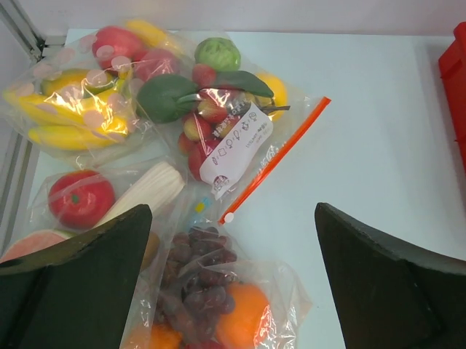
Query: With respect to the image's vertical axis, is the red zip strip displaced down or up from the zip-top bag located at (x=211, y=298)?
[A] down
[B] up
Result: B
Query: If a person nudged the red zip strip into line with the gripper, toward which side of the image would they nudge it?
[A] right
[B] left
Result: B
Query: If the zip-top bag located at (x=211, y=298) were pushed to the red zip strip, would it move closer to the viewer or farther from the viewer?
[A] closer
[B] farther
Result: B
